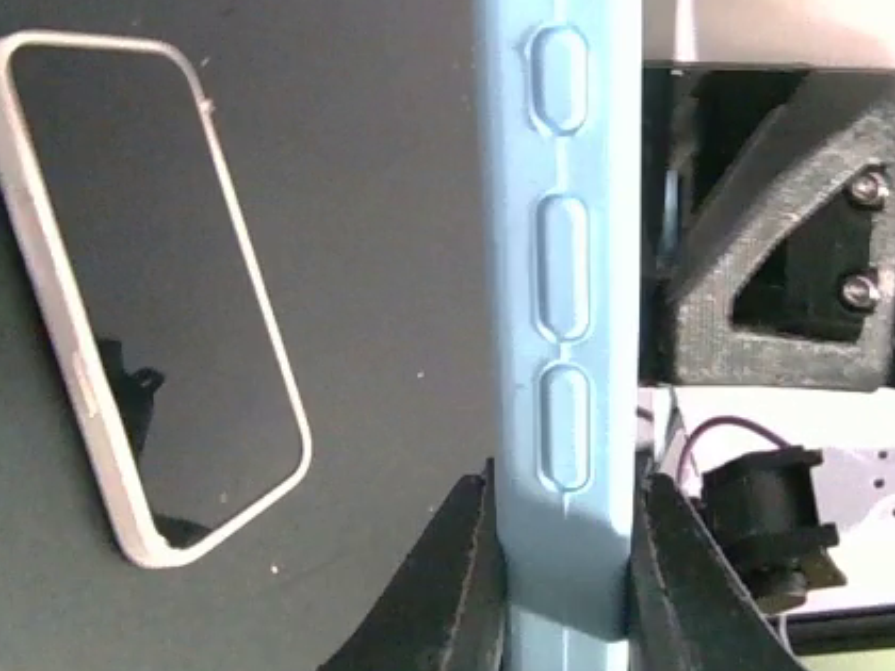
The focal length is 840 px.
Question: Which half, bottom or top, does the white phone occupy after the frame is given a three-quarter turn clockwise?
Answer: bottom

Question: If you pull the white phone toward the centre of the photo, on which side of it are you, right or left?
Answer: right

